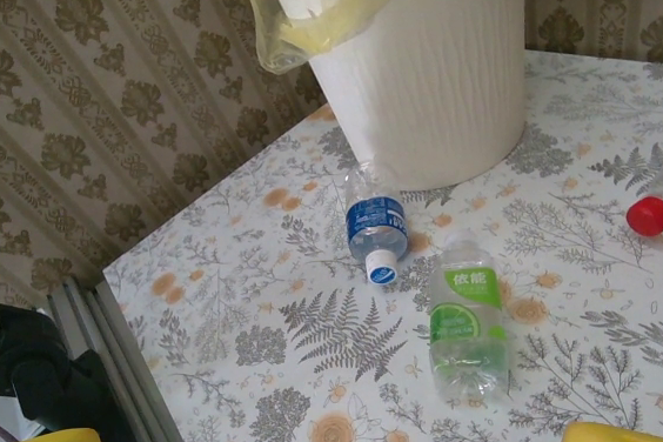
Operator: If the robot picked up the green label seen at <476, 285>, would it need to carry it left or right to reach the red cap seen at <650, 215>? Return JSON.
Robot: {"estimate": "right"}
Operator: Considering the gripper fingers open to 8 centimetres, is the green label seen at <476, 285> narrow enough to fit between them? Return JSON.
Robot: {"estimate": true}
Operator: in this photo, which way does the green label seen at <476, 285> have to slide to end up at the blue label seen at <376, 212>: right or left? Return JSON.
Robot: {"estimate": "left"}
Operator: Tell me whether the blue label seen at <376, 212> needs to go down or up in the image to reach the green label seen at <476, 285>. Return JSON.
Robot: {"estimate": "down"}
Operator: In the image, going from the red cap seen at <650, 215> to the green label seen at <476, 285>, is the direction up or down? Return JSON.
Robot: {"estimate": "down"}
